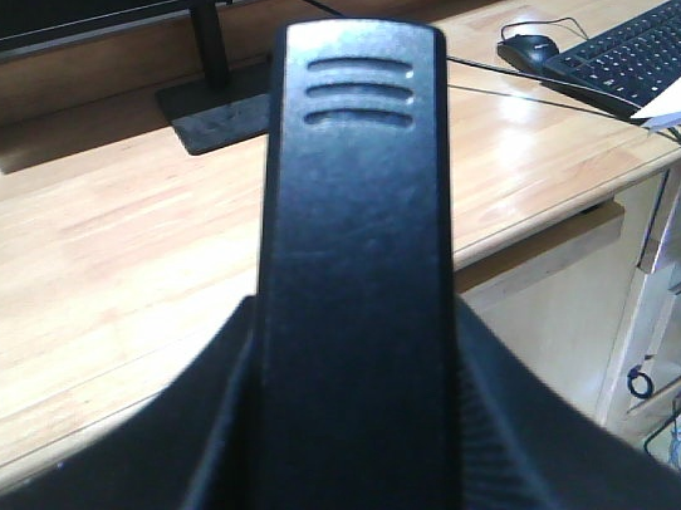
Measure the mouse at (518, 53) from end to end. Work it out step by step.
Actual span: about 8.2 cm
Edges: (497, 52), (553, 55)
Span in the image = sqrt((553 - 497)^2 + (55 - 52)^2) = 56 px
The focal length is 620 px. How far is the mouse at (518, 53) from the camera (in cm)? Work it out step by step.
Distance = focal length * actual span / span in the image = 620 * 8.2 / 56 = 90.8 cm
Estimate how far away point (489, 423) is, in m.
0.086
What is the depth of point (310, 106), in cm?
11.2
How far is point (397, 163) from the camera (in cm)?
10.8
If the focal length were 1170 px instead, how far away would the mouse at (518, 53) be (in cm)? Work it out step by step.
Distance = focal length * actual span / span in the image = 1170 * 8.2 / 56 = 171.3 cm
